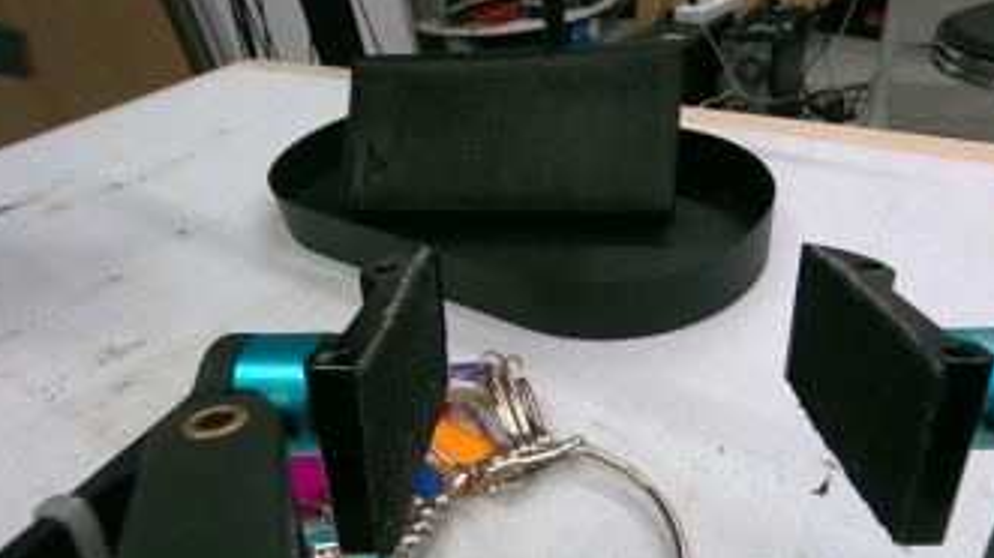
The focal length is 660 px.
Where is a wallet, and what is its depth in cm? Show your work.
Location: (503, 136)
Opposite edges: (349, 132), (677, 132)
Size in pixels = 677 - 349 = 328 px
True size ≈ 18.3 cm
Distance from the camera = focal length * true size / size in pixels = 660 * 18.3 / 328 = 36.8 cm
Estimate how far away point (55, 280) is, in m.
0.363
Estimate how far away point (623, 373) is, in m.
0.256
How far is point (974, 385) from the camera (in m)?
0.074
